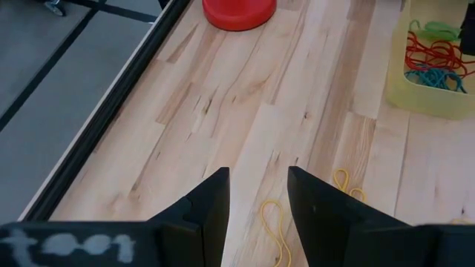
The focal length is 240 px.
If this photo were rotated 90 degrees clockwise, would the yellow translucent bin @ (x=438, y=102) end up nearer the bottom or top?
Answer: bottom
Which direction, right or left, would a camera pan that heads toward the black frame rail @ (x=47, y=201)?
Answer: left
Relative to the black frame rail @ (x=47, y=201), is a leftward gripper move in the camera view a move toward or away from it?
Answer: toward
